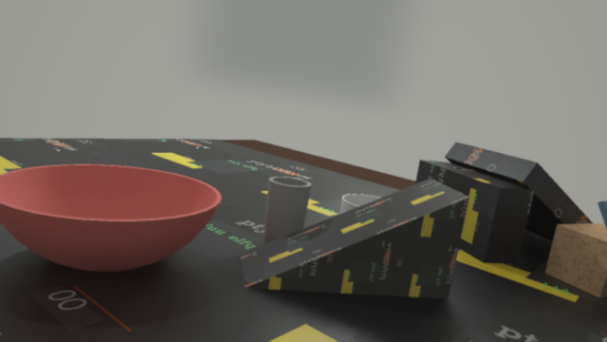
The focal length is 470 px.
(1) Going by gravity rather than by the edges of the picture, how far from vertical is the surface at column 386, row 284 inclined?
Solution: 0 deg
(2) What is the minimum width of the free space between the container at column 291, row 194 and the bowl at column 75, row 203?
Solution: 5 cm
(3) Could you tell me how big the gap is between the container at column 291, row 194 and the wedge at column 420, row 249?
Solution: 1 cm
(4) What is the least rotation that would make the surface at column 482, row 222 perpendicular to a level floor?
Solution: 0 deg
